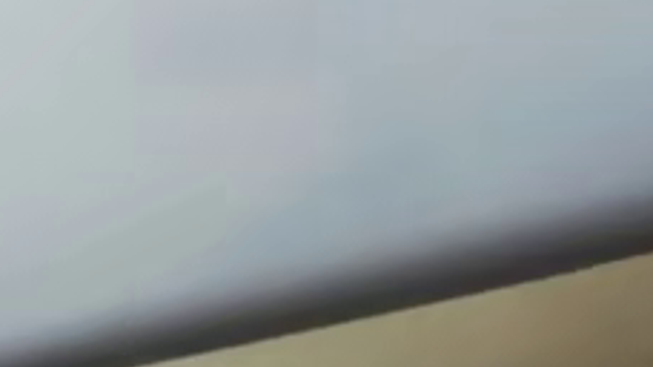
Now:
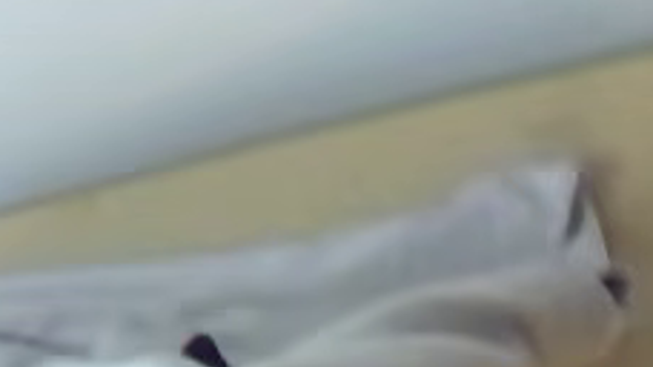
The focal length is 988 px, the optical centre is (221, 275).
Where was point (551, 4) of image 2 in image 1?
[533, 142]
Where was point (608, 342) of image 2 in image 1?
out of view
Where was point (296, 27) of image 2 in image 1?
[9, 196]
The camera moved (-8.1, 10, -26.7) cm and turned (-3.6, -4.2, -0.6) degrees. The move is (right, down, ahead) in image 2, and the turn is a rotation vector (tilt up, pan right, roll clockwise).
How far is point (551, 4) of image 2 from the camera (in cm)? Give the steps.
Match in image 1: (533, 142)
Lens distortion: too large to triangulate
Depth ≈ 50.4 cm
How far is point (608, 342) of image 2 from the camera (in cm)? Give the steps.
Match in image 1: out of view, so can't triangulate
Depth ≈ 40.1 cm
